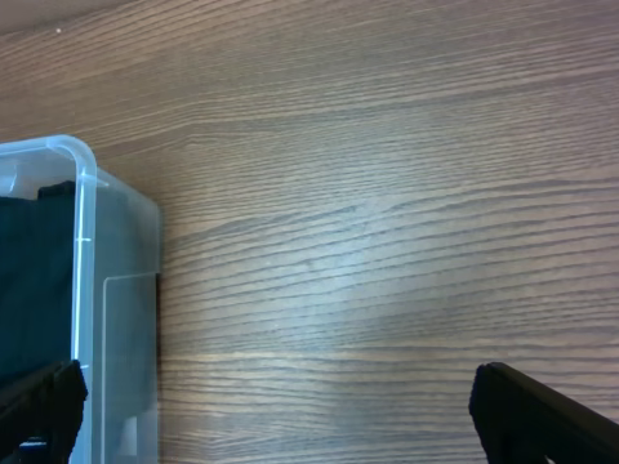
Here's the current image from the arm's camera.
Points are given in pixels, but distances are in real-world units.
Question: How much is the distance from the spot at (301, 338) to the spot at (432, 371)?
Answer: Approximately 11.1 cm.

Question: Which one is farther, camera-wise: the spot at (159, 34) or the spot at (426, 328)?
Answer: My answer is the spot at (159, 34).

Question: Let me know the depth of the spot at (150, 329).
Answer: Looks like 37.2 cm.

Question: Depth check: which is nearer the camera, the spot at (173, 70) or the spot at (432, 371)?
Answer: The spot at (432, 371) is closest.

